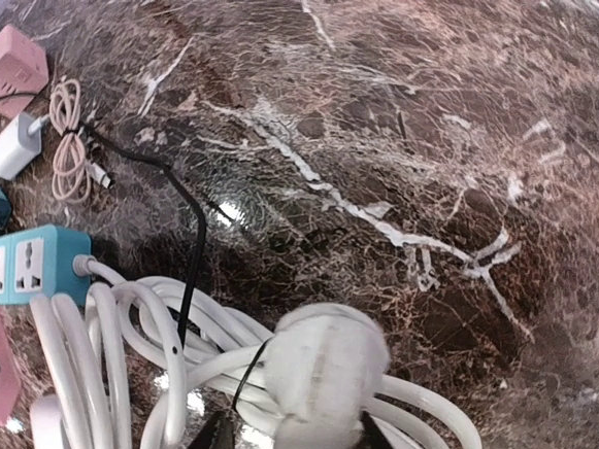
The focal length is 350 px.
Operator: For the pink cube adapter at (12, 66) to stay on its side of the gripper but get farther away, must it move left or right in the camera's view?
Robot: left
Operator: If this photo were rotated a quarter turn anticlockwise, which part would the pink cube adapter at (12, 66) end up in, bottom or top?
Robot: bottom
Operator: Working up from the photo's lower edge, would the blue power strip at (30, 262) be met sooner than the pink cube adapter at (12, 66)?
Robot: yes
Operator: Which way should the gripper move sideways to back away from the grey-white adapter at (17, 146), left or right, from the camera's view?
Robot: right
